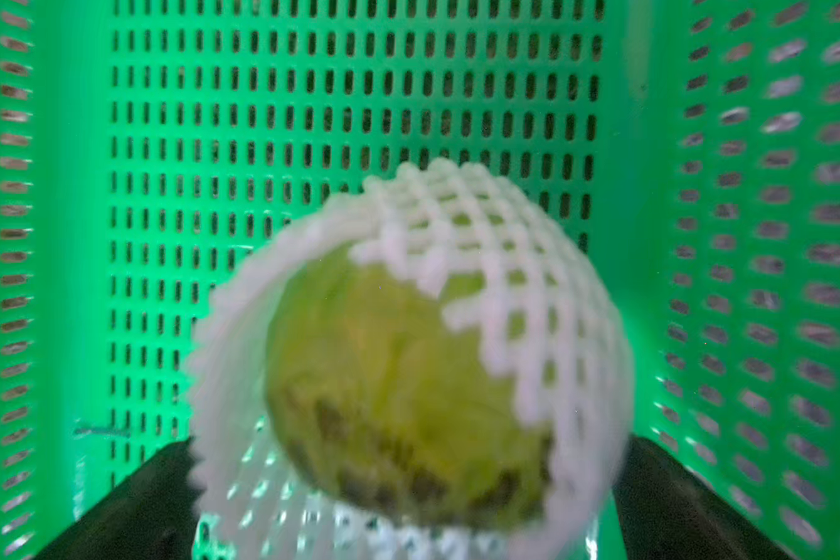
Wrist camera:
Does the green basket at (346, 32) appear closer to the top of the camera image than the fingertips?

yes

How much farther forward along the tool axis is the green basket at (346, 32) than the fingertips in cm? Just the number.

8.8

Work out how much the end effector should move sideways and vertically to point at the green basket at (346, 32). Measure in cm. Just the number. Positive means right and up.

(-1.9, 7.8)

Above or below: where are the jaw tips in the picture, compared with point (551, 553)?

above

